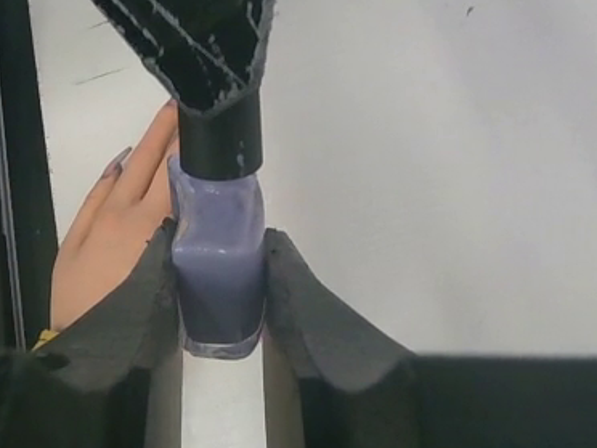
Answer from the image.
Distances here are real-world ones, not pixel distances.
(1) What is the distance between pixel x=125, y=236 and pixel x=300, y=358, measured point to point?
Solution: 10.2 inches
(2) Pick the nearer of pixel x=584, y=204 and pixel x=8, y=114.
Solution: pixel x=584, y=204
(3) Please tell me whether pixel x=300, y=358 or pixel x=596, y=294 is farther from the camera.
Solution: pixel x=596, y=294
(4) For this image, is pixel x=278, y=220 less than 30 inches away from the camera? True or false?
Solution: true
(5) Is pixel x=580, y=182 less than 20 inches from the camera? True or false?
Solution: true
